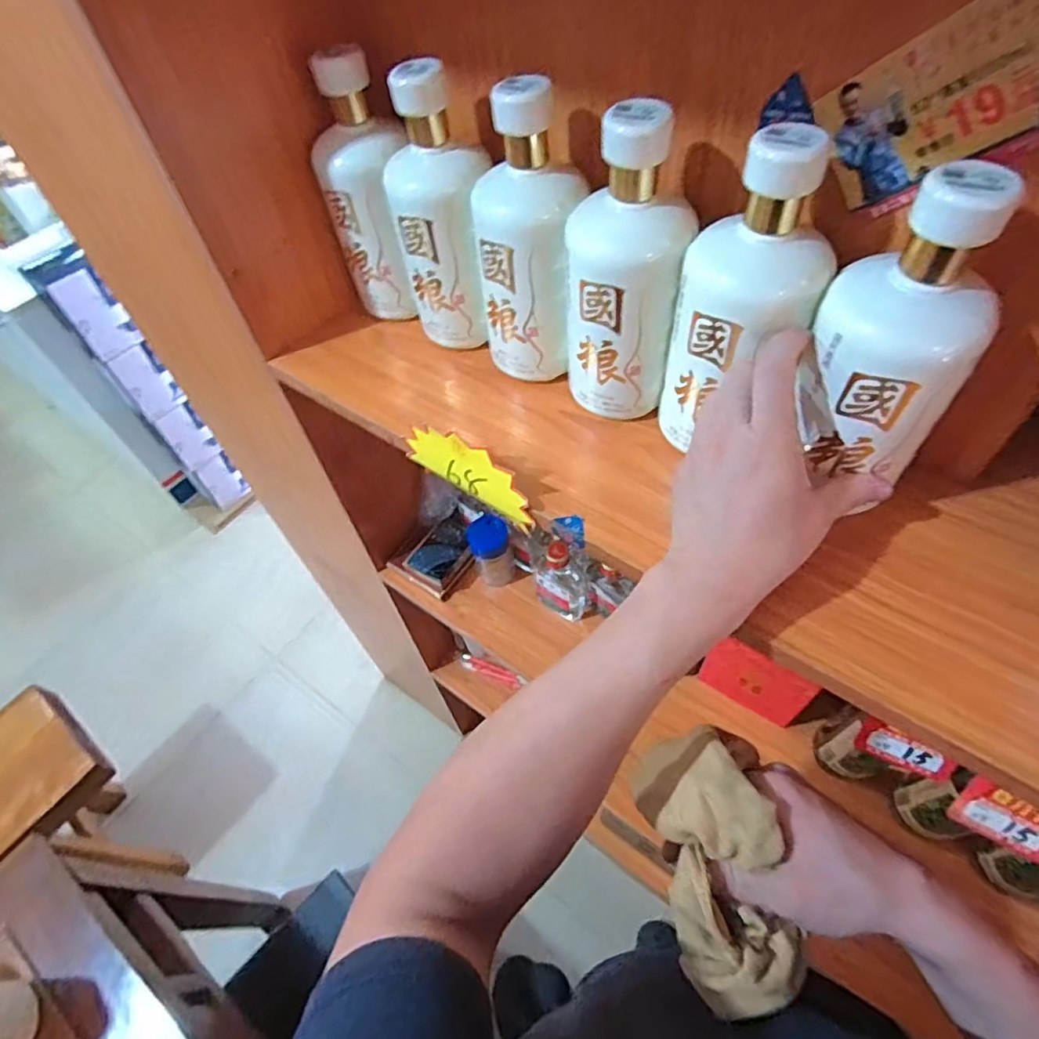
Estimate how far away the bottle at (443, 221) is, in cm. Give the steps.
Opposite edges: (440, 59), (434, 342)
Real size ~ 21.8 cm
Apparent size = sqrt((440 - 434)**2 + (342 - 59)**2) = 283 px
Focal length ~ 590 px
Distance = focal length * real size / apparent size = 590 * 21.8 / 283 = 45.4 cm
